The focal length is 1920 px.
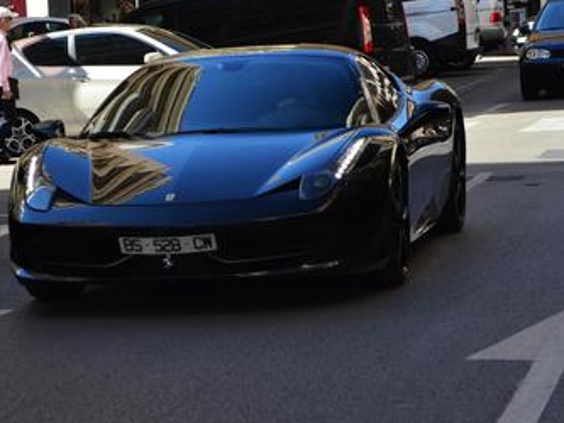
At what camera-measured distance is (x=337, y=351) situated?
8.24 m

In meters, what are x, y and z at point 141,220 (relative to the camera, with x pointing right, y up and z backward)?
(-0.68, -0.05, -9.28)

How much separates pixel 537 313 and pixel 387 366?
1.39 m

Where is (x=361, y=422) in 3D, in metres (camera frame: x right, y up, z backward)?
(0.28, -0.74, -6.74)

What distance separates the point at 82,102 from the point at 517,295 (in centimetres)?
1486

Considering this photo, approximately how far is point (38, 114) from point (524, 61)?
7.40m

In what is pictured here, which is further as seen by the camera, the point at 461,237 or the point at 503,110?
the point at 503,110

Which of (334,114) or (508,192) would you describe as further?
(508,192)

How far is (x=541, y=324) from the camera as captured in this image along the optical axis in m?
8.68

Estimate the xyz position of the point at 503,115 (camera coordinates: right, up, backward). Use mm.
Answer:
(2870, 1238, -24896)

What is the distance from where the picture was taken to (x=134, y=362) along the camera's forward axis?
8.17 meters

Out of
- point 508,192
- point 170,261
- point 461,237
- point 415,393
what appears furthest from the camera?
point 508,192

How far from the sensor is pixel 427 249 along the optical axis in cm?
1161

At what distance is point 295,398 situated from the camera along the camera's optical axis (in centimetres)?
723

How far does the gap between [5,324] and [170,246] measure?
0.97m

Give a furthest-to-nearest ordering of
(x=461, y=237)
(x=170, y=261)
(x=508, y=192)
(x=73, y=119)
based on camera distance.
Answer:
(x=73, y=119), (x=508, y=192), (x=461, y=237), (x=170, y=261)

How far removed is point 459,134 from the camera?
41.3 ft

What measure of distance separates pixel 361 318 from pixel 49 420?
242 centimetres

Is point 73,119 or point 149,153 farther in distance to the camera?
point 73,119

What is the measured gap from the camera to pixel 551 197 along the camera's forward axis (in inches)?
562

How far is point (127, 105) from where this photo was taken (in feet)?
35.7

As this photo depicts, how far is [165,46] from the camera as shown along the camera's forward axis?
23.2 m

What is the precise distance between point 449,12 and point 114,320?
1163 inches
